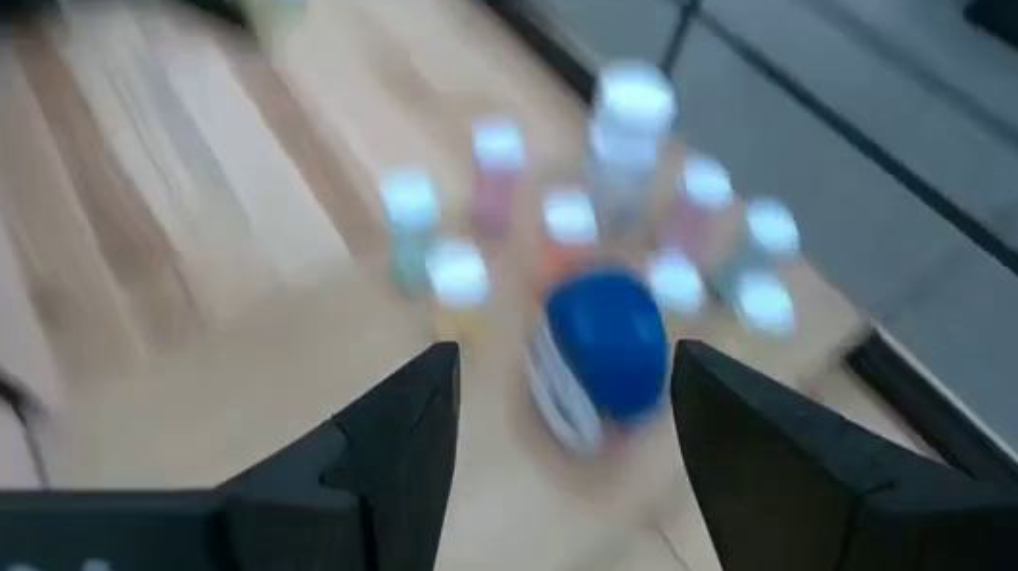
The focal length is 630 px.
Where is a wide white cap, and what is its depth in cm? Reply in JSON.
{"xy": [453, 259], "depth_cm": 28.6}
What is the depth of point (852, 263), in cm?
153.4
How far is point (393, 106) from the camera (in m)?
0.489
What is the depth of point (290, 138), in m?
0.458
